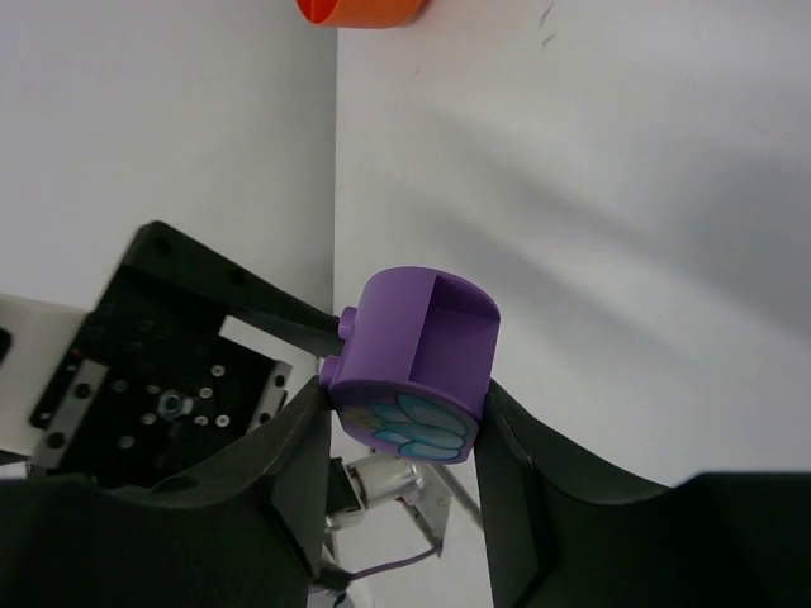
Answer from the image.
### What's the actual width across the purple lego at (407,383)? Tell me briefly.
Looks like 1.5 inches.

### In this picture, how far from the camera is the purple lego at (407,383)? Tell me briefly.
4.5 inches or so.

